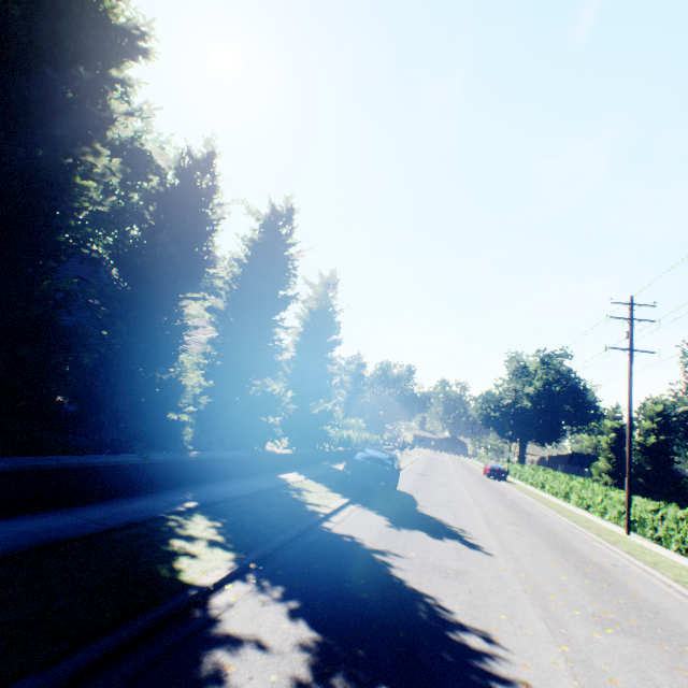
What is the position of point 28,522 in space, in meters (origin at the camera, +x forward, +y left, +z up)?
(4.91, 4.51, -2.56)

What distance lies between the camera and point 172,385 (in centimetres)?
805

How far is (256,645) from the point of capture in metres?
3.54

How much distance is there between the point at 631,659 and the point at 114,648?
21.6 feet

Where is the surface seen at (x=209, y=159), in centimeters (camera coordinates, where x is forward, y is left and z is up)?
(948, 372, 508)

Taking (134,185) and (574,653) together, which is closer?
(574,653)

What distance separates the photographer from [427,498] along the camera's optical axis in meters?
15.1

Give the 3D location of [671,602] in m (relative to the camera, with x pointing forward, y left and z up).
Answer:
(7.79, -7.41, -5.85)

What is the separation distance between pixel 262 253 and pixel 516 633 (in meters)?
12.7

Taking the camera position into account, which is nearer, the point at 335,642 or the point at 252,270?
the point at 335,642

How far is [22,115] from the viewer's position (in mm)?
5199

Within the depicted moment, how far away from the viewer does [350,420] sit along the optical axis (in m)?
34.5

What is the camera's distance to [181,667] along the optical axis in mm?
3072

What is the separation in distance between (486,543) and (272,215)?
13.2 m

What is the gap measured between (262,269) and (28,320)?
27.3 ft

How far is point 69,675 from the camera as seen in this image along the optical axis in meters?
2.67

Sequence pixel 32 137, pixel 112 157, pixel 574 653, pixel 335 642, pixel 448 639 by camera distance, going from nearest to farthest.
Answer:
1. pixel 335 642
2. pixel 448 639
3. pixel 574 653
4. pixel 32 137
5. pixel 112 157

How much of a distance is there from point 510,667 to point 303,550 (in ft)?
11.5

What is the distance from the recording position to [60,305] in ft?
20.2

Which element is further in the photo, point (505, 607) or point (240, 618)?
point (505, 607)

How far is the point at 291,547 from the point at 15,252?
21.9 feet

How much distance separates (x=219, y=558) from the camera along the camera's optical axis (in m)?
5.05

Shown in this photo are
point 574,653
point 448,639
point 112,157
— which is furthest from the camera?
point 112,157
